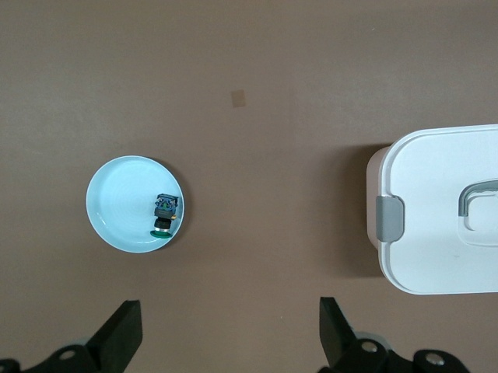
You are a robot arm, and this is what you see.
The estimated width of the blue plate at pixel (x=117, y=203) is 18.7 cm.
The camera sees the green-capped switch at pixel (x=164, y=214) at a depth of 55.0 cm.
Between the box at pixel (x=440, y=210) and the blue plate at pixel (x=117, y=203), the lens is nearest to the box.
